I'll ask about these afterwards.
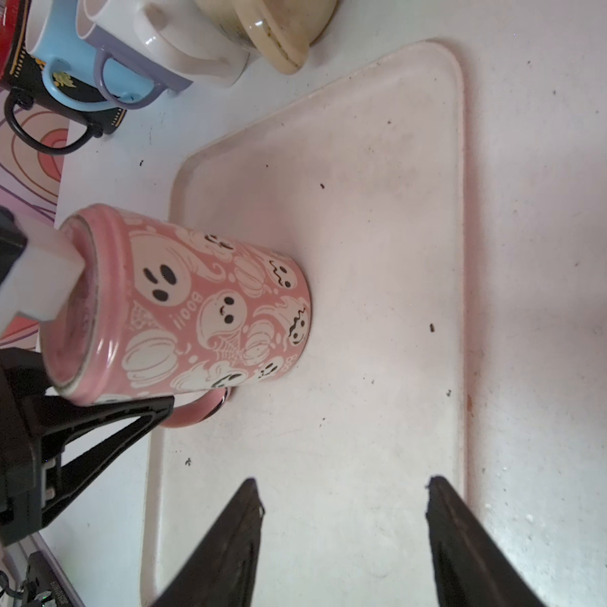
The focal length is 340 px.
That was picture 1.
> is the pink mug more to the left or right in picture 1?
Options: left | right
left
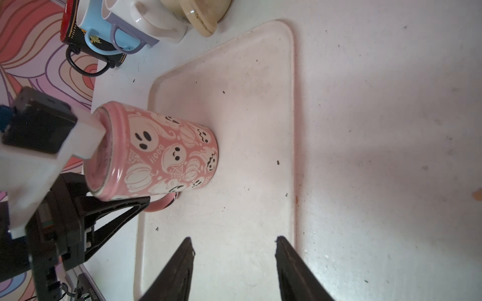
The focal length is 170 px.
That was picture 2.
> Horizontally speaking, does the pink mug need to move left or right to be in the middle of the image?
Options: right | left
right
